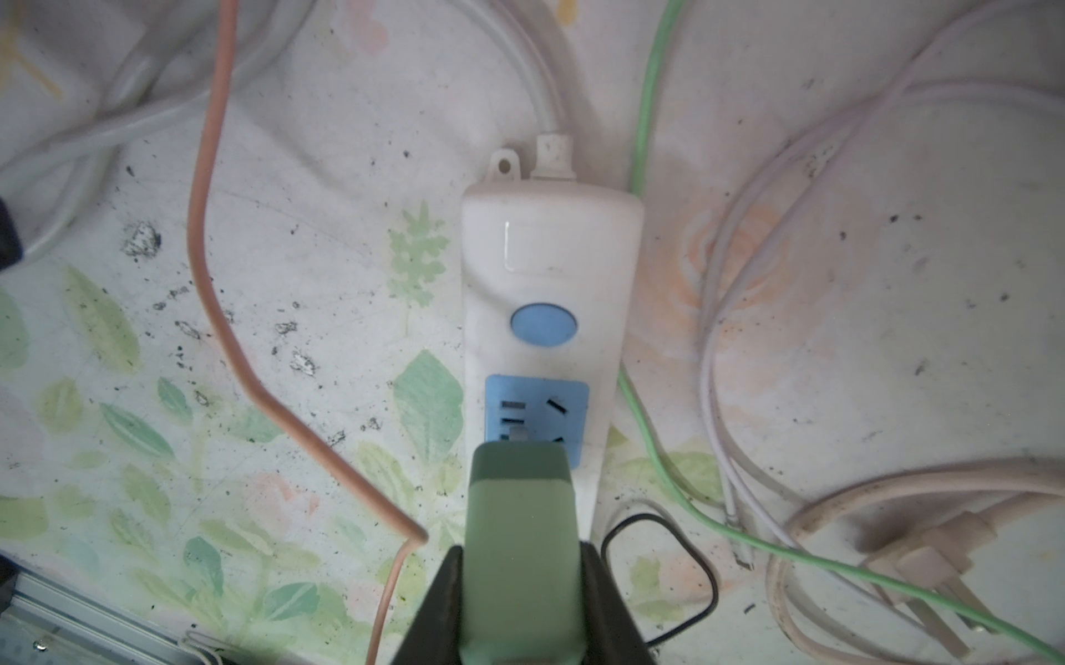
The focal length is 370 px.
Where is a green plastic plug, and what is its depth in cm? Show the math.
Location: (522, 518)
Endpoints: (464, 552), (580, 552)
Apparent span = 580 − 464 = 116 px
Physical span ≈ 2.5 cm
Distance from the camera = focal length × physical span ÷ apparent span = 370 × 2.5 ÷ 116 = 8.0 cm
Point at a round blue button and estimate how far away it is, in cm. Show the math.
Location: (544, 326)
Endpoints: (510, 325), (577, 325)
Apparent span = 577 − 510 = 67 px
Physical span ≈ 2.0 cm
Distance from the camera = focal length × physical span ÷ apparent span = 370 × 2.0 ÷ 67 = 11.0 cm
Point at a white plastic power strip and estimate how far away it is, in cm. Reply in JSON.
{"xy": [548, 259], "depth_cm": 10.5}
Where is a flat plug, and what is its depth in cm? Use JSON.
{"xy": [922, 553], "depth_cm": 14.8}
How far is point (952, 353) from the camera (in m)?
0.14
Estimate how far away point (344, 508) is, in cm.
19.1
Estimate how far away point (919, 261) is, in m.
0.13
